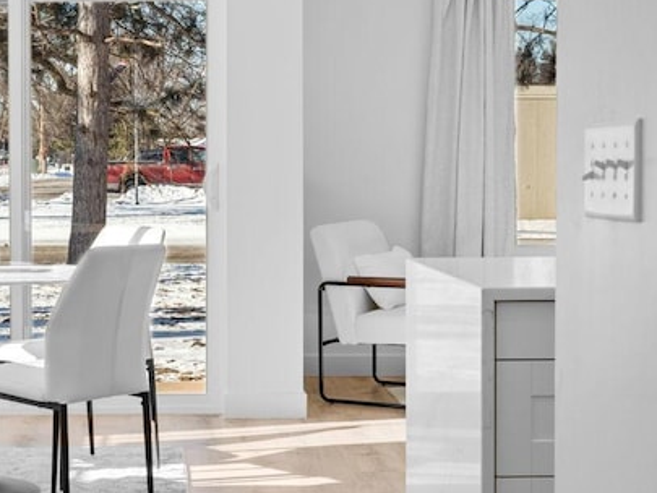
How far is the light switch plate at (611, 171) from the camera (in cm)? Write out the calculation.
Opposite edges: (613, 125), (612, 221)
Physical span ≈ 11.4 cm
Span in the image = √((613 − 612)² + (221 − 125)²) = 96 px
Focal length ≈ 1370 px
Depth = focal length × physical span ÷ span in the image = 1370 × 11.4 ÷ 96 = 162.7 cm
